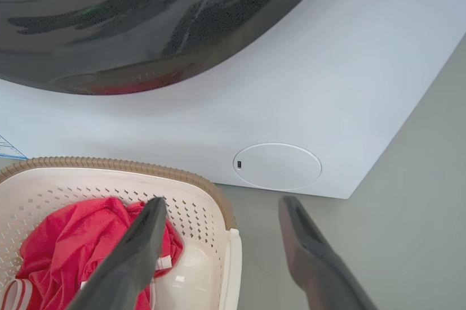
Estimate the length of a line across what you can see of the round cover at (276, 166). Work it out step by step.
Actual span ≈ 10.6 cm
Edges: (233, 163), (321, 170)
Apparent span = √((321 - 233)² + (170 - 163)²) = 88 px
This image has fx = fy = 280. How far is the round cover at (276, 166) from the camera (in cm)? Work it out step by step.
Depth = focal length × actual span / apparent span = 280 × 10.6 / 88 = 33.7 cm
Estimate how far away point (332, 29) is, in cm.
18.0
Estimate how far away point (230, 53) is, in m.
0.17
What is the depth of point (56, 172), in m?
0.31
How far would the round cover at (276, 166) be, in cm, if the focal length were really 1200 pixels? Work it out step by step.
Depth = focal length × actual span / apparent span = 1200 × 10.6 / 88 = 144.5 cm
